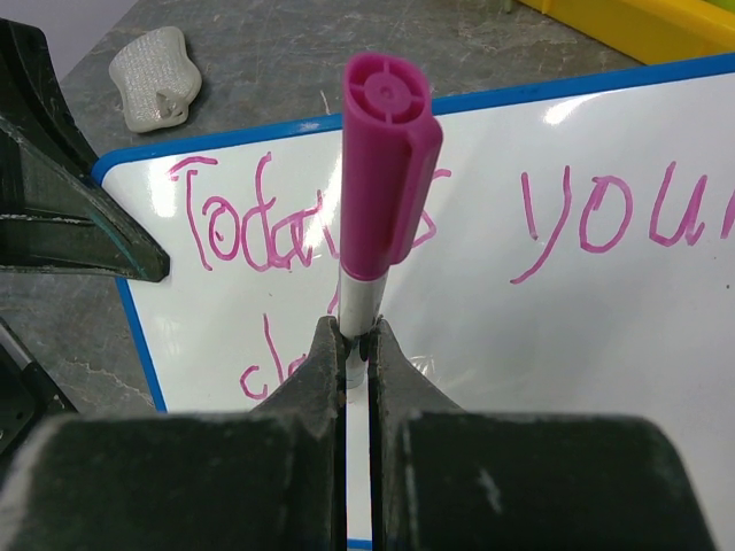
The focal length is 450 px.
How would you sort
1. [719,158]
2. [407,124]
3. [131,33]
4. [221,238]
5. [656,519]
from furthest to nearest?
[131,33]
[221,238]
[719,158]
[407,124]
[656,519]

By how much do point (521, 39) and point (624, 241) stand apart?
276 mm

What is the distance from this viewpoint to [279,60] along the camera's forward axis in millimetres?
439

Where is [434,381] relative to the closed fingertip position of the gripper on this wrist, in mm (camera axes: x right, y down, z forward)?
(32, 27, 42)

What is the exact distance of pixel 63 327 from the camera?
0.378 m

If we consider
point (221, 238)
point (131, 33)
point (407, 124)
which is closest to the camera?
point (407, 124)

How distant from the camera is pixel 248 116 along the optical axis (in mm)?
419

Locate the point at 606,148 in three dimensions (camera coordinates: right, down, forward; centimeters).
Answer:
(8.3, -4.4, 15.2)

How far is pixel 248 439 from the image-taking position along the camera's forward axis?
0.037 meters

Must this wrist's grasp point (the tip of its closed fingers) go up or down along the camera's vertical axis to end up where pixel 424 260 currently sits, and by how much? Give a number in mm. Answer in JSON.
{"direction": "up", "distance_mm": 25}

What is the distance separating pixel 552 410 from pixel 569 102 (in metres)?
0.121

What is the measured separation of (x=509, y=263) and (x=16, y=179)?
0.666 feet

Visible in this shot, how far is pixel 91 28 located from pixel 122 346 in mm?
461

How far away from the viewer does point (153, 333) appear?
215mm

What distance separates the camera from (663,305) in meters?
0.166

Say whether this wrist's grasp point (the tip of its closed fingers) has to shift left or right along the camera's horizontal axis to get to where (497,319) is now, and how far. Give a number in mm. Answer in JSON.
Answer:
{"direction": "right", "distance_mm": 55}

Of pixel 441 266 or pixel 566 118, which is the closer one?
pixel 566 118

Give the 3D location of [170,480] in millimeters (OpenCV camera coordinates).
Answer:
(-14, 15, 32)

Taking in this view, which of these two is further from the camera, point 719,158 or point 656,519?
point 719,158

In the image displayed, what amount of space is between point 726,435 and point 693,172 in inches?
4.15

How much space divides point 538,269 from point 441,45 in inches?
11.63

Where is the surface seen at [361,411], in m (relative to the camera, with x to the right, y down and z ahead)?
(-0.002, 0.061, 0.201)

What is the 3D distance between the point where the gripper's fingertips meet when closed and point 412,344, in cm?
5.0

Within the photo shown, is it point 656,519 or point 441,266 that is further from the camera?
point 441,266

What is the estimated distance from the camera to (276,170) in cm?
17.8

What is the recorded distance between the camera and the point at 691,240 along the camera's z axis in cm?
15.7

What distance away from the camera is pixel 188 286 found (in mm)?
203
